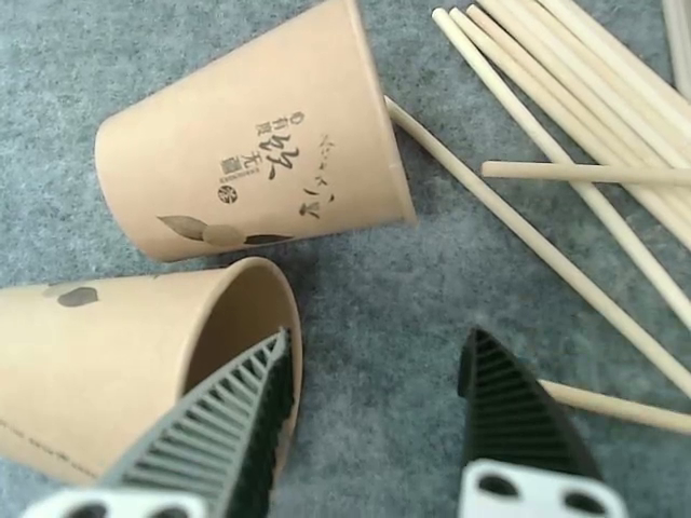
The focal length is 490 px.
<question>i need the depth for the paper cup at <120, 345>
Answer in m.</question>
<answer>0.110 m</answer>
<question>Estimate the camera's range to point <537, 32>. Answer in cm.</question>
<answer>18.5 cm</answer>
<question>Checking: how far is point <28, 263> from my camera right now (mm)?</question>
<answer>187 mm</answer>
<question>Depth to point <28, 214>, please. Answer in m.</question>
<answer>0.191 m</answer>
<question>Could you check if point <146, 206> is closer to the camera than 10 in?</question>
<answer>yep</answer>
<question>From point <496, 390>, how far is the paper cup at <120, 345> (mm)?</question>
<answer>84 mm</answer>
